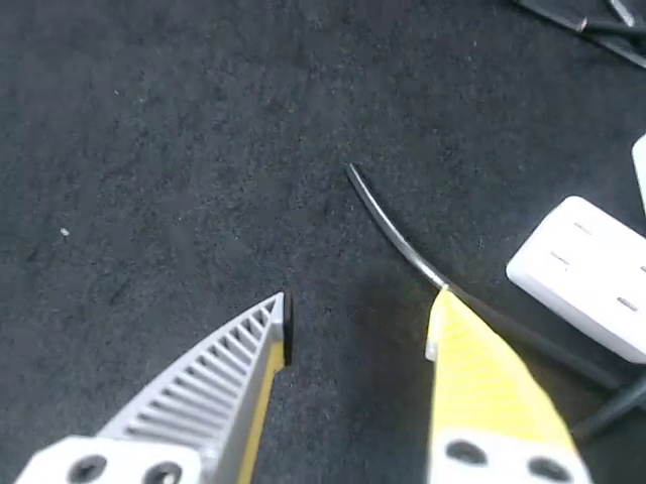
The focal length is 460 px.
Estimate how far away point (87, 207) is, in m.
0.183
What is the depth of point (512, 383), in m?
0.092
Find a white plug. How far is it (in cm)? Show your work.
Position in the image: (581, 262)
Endpoints: (570, 322), (631, 231)
Apparent span = √((631 − 570)² + (322 − 231)²) = 110 px
Physical span ≈ 3.3 cm
Depth = focal length × physical span ÷ apparent span = 460 × 3.3 ÷ 110 = 13.8 cm
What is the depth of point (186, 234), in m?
0.175
